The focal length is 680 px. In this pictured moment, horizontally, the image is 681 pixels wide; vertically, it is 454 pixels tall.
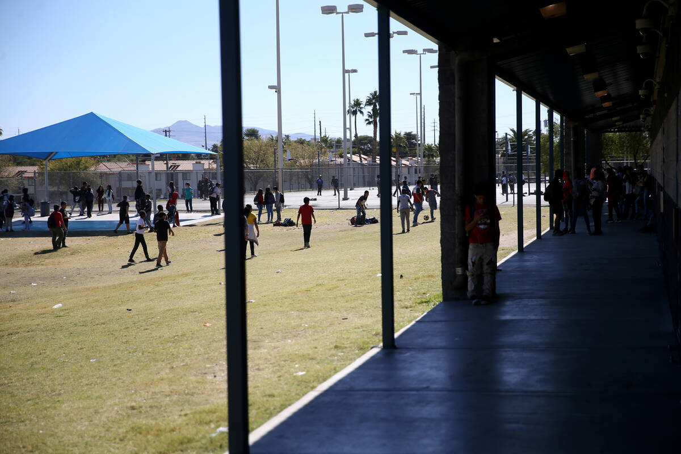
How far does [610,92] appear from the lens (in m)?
20.8

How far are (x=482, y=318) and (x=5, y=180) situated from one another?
4395 centimetres

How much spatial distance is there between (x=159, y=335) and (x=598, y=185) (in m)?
13.0

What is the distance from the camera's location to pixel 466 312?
364 inches

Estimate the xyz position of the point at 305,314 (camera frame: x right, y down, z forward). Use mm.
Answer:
(-583, 1441, 11211)

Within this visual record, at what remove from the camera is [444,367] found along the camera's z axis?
6492 millimetres

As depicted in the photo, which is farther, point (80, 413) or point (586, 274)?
point (586, 274)

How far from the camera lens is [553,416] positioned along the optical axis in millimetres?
4977

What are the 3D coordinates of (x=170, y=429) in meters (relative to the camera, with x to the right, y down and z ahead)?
(-1.51, 1.81, 6.07)

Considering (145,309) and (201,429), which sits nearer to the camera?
(201,429)

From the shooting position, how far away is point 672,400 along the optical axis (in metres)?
5.18

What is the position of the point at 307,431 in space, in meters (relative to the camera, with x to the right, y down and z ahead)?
(-0.24, 1.45, 4.84)

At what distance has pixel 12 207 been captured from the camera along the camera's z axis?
30.4 meters

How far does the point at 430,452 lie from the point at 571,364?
262cm

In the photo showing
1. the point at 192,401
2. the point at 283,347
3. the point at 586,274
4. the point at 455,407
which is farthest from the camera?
the point at 586,274

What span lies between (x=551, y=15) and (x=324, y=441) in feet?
23.0

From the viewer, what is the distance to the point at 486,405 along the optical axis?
5.29 metres

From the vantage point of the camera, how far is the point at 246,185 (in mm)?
58375

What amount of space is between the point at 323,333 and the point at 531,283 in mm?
3824

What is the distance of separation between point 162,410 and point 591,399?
3.99m

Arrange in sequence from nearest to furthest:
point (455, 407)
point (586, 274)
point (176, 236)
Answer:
1. point (455, 407)
2. point (586, 274)
3. point (176, 236)

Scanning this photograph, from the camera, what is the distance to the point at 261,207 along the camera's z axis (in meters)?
31.6

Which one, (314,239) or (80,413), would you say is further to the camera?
(314,239)
